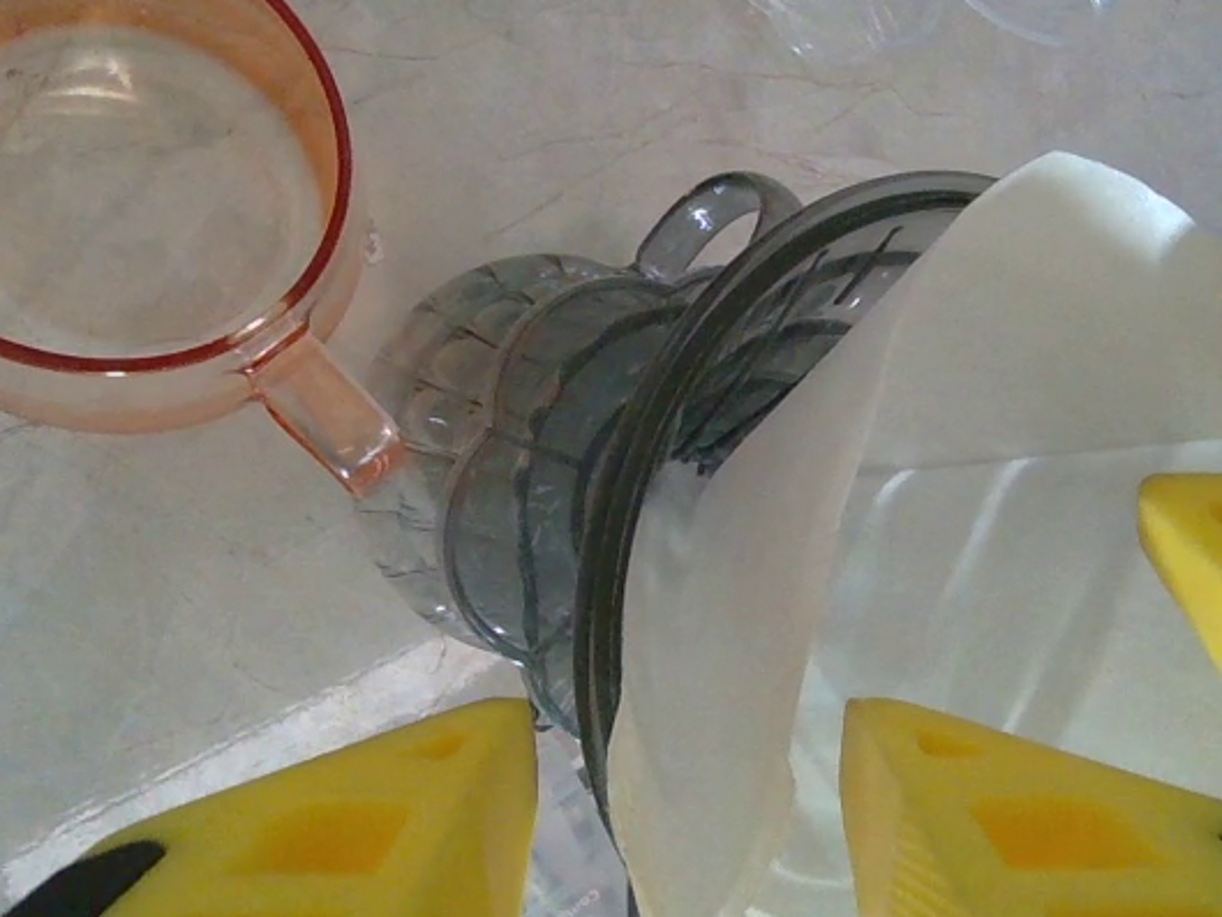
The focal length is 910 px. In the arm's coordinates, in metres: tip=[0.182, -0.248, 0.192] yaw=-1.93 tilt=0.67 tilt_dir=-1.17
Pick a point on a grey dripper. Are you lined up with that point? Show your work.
Grey dripper: pixel (513, 472)
Going straight down, the gripper lands at: (689, 745)
Offset right in the image ≈ 0.008 m (measured in the arm's xy plane; from this camera angle, the point appears left of the landing spot)
Offset up in the image ≈ 0.022 m
Image right, in the arm's axes = (cos(yaw), sin(yaw)) = (cos(-1.93), sin(-1.93)) = (-0.352, -0.936)
Image up, in the arm's axes = (-sin(yaw), cos(yaw)) = (0.936, -0.352)
Move = offset right × image right + offset up × image up = 0.008 × (-0.352, -0.936) + 0.022 × (0.936, -0.352) = (0.018, -0.015) m
Goal = tip + move = (0.182, -0.248) + (0.018, -0.015) = (0.200, -0.263) m
Length of the move = √(0.018² + (-0.015)²) = 0.023 m
Lined up (within 0.02 m)? 0.023 ≥ 0.02, so no
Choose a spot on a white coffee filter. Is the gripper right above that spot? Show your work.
White coffee filter: pixel (1066, 377)
Going straight down, the gripper lands at: (689, 745)
Offset right in the image ≈ 0.065 m
Offset up in the image ≈ 0.038 m
Image right, in the arm's axes = (cos(yaw), sin(yaw)) = (cos(-1.93), sin(-1.93)) = (-0.352, -0.936)
Image up, in the arm's axes = (-sin(yaw), cos(yaw)) = (0.936, -0.352)
Move = offset right × image right + offset up × image up = 0.065 × (-0.352, -0.936) + 0.038 × (0.936, -0.352) = (0.013, -0.074) m
Goal = tip + move = (0.182, -0.248) + (0.013, -0.074) = (0.195, -0.322) m
Length of the move = √(0.013² + (-0.074)²) = 0.075 m
Lined up (within 0.02 m)? 0.075 ≥ 0.02, so no
